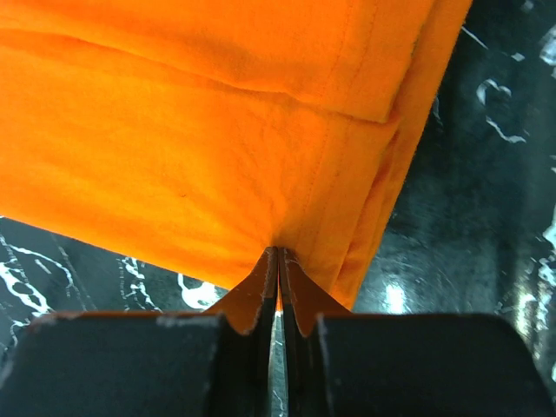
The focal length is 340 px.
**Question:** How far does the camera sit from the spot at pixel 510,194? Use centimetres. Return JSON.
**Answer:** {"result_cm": 11.7}

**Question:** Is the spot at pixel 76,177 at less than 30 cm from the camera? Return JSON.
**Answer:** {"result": true}

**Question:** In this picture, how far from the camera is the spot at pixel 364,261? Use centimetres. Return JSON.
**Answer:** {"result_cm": 13.8}

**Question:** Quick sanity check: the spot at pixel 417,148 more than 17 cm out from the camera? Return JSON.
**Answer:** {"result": false}

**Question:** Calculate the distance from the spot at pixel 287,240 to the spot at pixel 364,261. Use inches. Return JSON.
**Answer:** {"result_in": 1.3}

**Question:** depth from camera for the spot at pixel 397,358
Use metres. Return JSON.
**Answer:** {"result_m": 0.031}

